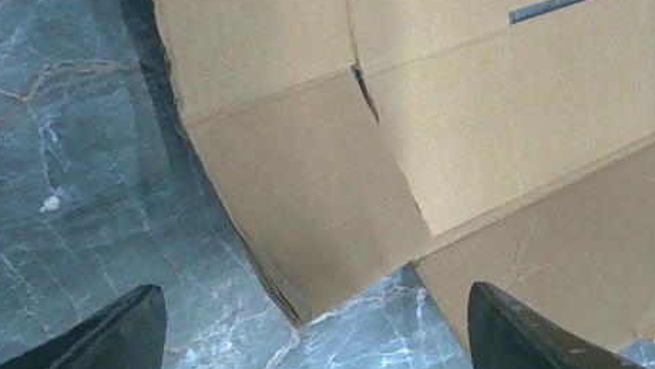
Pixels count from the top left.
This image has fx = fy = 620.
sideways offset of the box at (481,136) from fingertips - 5.7 cm to the right.
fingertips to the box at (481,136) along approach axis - 7.5 cm.
